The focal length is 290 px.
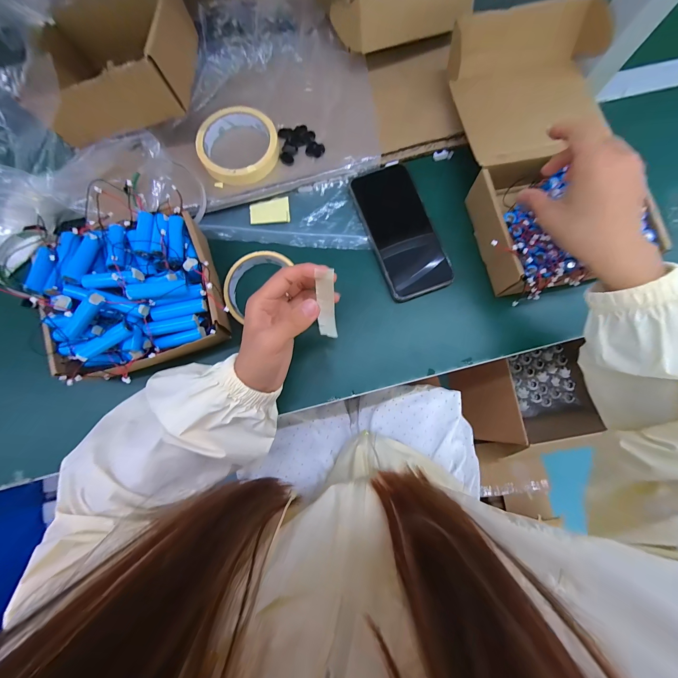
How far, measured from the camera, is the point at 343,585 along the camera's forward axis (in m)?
0.231

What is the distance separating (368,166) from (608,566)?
1.386 feet

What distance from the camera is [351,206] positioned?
369 millimetres

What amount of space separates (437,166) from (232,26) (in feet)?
1.048

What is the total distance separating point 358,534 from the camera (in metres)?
0.259

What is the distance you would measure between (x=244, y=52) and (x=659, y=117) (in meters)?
0.760

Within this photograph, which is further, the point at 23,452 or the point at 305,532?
the point at 23,452

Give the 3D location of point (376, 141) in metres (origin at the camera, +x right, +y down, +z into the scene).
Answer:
(0.047, -0.247, 0.365)

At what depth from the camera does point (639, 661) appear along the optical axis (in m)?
0.147

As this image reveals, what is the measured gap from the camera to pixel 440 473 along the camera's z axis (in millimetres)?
441

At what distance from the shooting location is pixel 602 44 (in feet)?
1.137

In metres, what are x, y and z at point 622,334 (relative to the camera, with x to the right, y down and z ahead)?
(0.240, -0.004, 0.247)

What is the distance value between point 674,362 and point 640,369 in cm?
1.9

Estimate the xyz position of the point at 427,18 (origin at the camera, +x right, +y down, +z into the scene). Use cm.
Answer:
(11.5, -41.7, 38.1)

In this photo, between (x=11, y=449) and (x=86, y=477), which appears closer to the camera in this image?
(x=86, y=477)

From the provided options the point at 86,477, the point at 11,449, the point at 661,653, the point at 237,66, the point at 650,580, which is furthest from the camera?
the point at 11,449

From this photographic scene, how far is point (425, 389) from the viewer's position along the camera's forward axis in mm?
492

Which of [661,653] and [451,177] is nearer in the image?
[661,653]

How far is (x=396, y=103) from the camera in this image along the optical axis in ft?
1.209

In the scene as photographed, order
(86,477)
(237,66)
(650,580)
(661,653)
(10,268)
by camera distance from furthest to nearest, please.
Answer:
(237,66), (10,268), (86,477), (650,580), (661,653)

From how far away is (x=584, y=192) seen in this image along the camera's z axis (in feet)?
0.821

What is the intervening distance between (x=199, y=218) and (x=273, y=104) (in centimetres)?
17.4

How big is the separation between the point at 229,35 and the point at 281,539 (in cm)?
58.4
